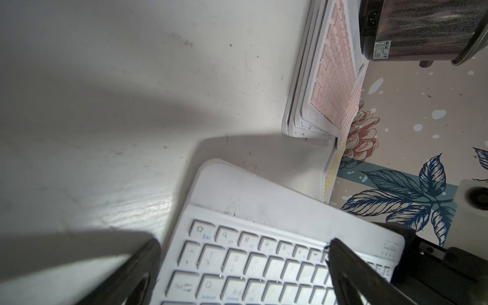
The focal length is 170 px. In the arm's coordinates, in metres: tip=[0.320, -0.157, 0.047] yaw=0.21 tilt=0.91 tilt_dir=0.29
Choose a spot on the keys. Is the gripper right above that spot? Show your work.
Keys: pixel (250, 264)
Spot straight below the gripper: (232, 239)
Offset right in the picture ≈ 0.007 m
Offset up in the picture ≈ -0.022 m
Picture right, in the arm's axes = (cos(yaw), sin(yaw)) = (cos(0.21), sin(0.21)) = (0.978, 0.208)
Picture up, in the arm's axes = (-sin(yaw), cos(yaw)) = (-0.208, 0.978)
Move = offset right × picture right + offset up × picture up = 0.007 × (0.978, 0.208) + (-0.022) × (-0.208, 0.978) = (0.011, -0.020) m
Goal = tip + move = (0.320, -0.157) + (0.011, -0.020) = (0.331, -0.177) m
Length of the move = √(0.011² + (-0.020)²) = 0.023 m
Lined up (within 0.02 m)? 0.023 ≥ 0.02, so no
